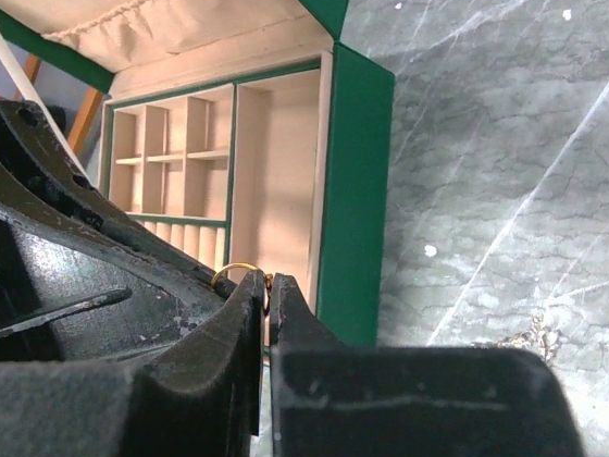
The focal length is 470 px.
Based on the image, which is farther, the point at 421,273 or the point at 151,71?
the point at 151,71

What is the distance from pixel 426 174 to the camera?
265 mm

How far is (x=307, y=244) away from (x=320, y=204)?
36 mm

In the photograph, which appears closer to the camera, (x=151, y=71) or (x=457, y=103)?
(x=457, y=103)

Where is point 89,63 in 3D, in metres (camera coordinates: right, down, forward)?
(-0.167, -0.128, 0.359)

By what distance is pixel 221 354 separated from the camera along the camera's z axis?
0.268 ft

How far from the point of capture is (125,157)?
14.76 inches

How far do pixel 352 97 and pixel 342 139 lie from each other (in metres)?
0.025

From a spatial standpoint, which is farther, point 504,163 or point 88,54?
point 88,54

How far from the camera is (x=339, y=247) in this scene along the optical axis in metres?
0.247

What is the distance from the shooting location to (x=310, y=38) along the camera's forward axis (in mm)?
243

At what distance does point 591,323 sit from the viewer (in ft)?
0.700

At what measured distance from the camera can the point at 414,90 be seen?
271mm

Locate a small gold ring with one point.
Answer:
(239, 272)

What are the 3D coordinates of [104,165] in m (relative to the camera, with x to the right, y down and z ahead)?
(-0.160, -0.050, 0.372)

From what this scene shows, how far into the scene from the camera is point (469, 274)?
0.248 metres

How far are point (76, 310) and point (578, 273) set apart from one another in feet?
0.685

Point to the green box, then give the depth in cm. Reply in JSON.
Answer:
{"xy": [357, 184], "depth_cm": 25.6}

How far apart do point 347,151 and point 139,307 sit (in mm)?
141
